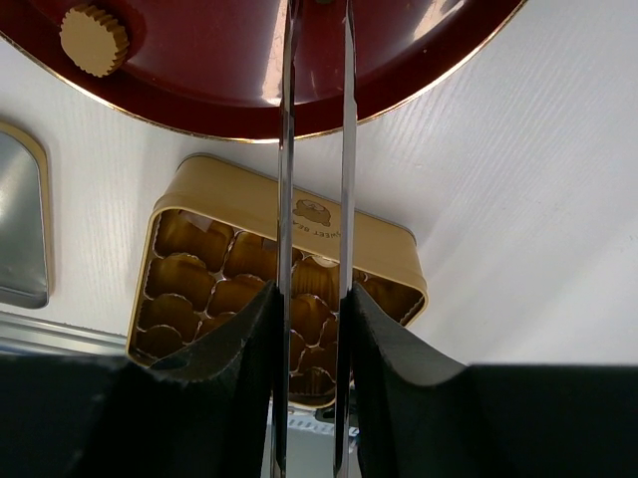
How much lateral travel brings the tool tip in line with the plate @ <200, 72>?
left by 6.4 cm
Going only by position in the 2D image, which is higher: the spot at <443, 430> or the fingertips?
the fingertips
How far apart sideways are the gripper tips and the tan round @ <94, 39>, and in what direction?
left by 10.8 cm
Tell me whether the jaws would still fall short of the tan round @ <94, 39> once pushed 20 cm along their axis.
no
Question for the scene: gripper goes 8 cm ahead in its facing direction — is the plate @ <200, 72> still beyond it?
yes
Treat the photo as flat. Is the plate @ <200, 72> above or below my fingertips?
above
